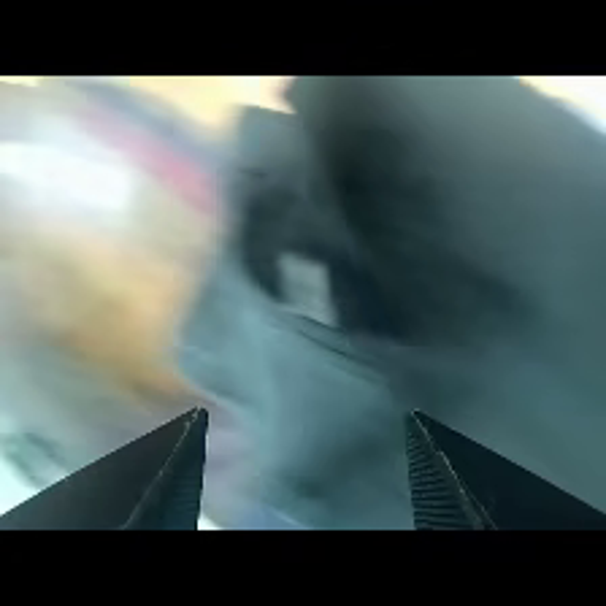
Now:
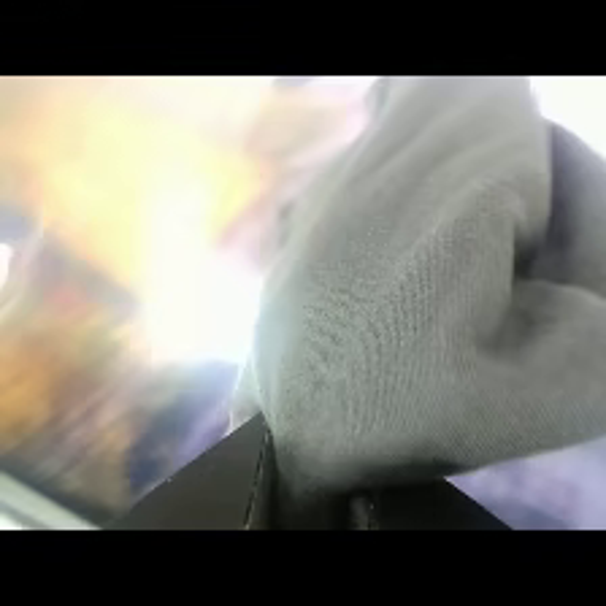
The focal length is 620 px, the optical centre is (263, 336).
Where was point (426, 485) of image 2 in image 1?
on the gripper
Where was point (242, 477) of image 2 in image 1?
on the gripper
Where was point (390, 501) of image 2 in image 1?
on the gripper
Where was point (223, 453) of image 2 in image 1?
on the gripper
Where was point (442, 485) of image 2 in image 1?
on the gripper
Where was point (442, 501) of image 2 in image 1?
on the gripper
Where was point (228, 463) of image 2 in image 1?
on the gripper
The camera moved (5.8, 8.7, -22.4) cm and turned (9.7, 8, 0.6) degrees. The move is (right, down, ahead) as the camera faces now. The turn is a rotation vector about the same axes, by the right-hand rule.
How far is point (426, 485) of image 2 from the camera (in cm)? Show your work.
Match in image 1: it moves with the camera, so can't triangulate
Estimated depth ≈ 11.7 cm
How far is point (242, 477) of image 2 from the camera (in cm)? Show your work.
Match in image 1: it moves with the camera, so can't triangulate
Estimated depth ≈ 12.3 cm
